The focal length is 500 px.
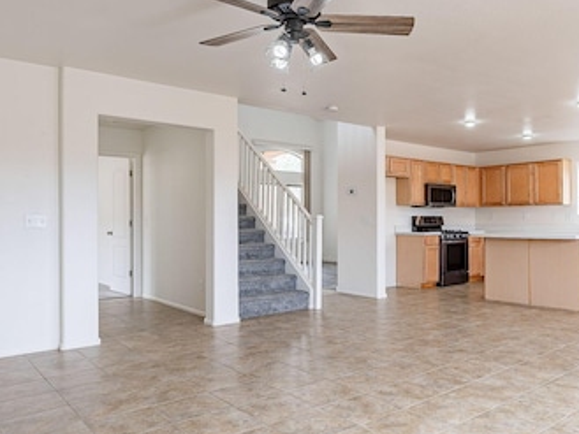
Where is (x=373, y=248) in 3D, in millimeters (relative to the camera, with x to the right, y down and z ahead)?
(1268, 465, 7238)

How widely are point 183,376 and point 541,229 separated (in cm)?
717

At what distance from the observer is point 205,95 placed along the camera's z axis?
18.5ft

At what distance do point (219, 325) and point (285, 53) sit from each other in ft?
11.6

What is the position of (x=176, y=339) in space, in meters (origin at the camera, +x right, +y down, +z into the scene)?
(-1.05, 1.20, 5.09)

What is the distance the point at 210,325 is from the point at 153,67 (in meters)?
2.73

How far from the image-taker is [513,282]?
21.1 feet

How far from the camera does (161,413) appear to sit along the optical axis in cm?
319

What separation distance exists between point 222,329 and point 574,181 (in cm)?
652

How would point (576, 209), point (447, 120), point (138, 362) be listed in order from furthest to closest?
point (576, 209)
point (447, 120)
point (138, 362)

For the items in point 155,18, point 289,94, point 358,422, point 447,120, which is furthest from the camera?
point 447,120

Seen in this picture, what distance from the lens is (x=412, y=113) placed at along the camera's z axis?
627 centimetres

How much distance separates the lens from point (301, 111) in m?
6.45

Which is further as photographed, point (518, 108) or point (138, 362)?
point (518, 108)

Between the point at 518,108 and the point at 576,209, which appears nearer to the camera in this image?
the point at 518,108

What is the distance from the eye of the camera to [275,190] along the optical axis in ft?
22.9

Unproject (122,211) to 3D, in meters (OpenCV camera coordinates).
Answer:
(-2.50, -0.08, 8.22)

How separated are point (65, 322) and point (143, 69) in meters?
2.41

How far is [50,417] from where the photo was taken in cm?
325

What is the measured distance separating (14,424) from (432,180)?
702cm

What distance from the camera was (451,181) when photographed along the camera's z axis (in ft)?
29.1

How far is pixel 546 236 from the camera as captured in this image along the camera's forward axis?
19.2ft

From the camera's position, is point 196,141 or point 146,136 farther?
point 146,136
